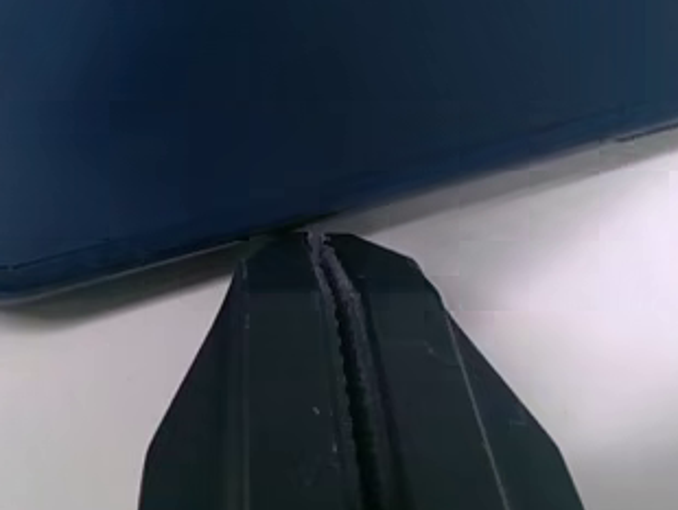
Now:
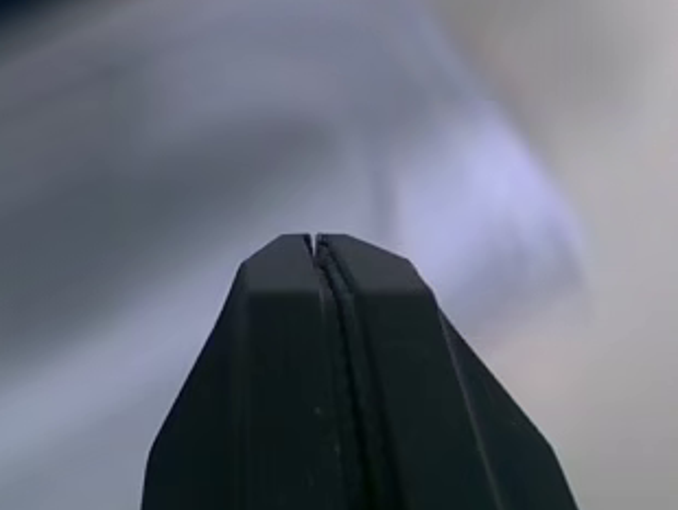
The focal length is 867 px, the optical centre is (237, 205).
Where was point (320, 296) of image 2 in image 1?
on the gripper
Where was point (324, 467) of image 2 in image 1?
on the gripper
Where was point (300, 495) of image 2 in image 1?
on the gripper
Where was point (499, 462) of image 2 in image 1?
on the gripper
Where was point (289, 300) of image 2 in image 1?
on the gripper
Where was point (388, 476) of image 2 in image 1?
on the gripper
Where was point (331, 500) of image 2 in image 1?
on the gripper
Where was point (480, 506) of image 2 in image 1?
on the gripper
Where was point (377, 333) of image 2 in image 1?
on the gripper
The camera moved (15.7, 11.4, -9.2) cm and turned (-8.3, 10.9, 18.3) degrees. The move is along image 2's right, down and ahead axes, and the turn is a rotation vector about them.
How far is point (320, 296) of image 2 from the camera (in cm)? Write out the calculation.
Same point in image 1: it moves with the camera, so can't triangulate
Depth by eye ≈ 7.6 cm
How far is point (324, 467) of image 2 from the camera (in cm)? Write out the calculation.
Same point in image 1: it moves with the camera, so can't triangulate
Depth by eye ≈ 6.1 cm
